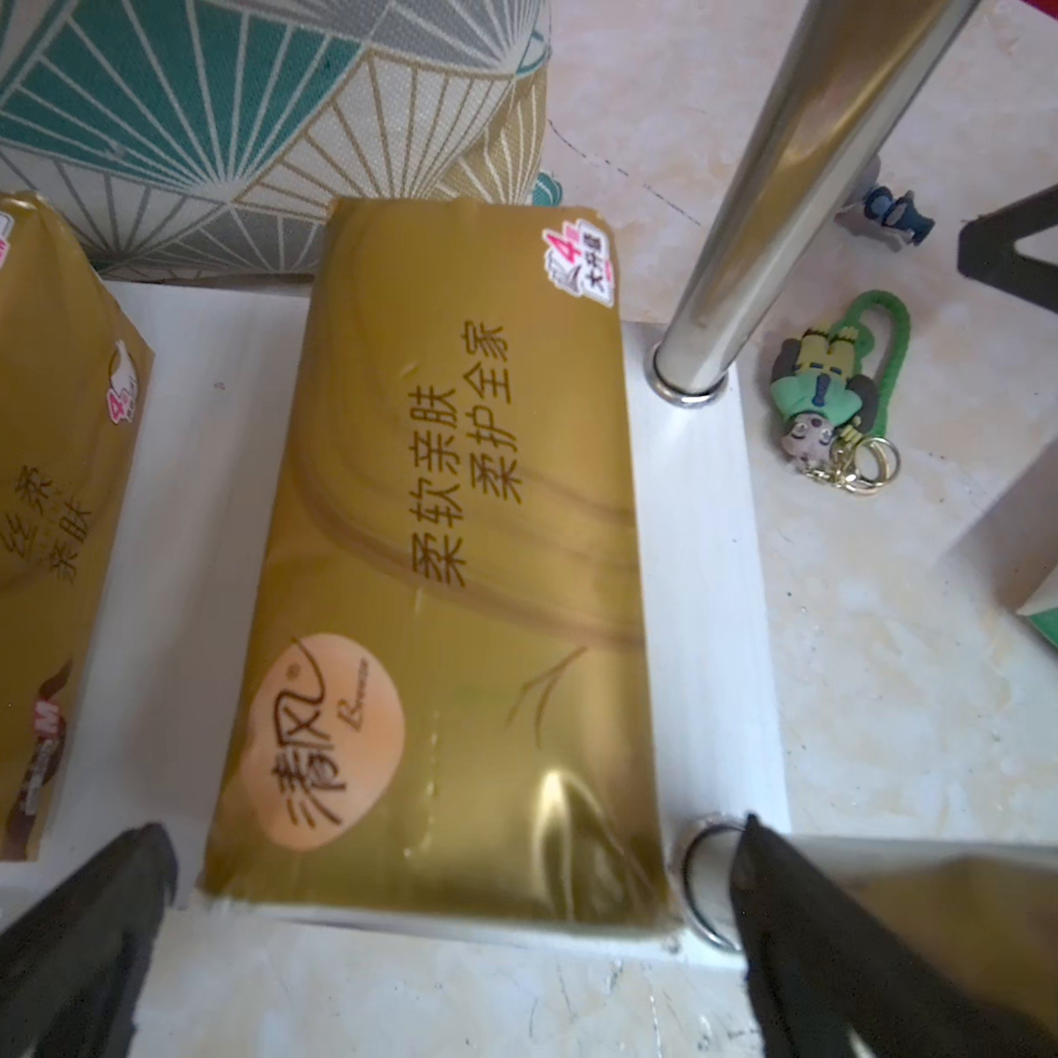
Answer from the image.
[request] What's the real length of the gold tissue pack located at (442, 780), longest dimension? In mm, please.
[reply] 142 mm.
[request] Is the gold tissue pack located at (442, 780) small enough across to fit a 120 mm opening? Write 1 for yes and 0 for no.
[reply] 1
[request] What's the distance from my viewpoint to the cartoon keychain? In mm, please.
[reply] 277 mm.
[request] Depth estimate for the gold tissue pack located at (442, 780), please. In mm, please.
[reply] 97 mm.
